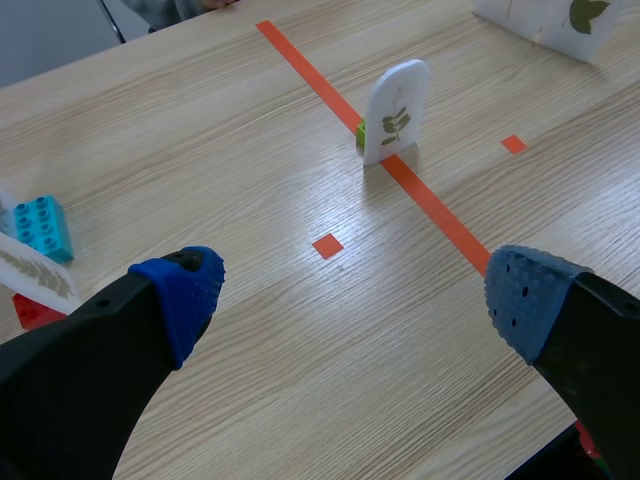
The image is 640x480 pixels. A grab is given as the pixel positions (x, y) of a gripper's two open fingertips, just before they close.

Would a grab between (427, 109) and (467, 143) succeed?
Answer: No

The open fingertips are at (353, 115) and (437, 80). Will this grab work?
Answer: Yes

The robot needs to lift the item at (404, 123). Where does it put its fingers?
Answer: [[356, 117], [435, 80]]

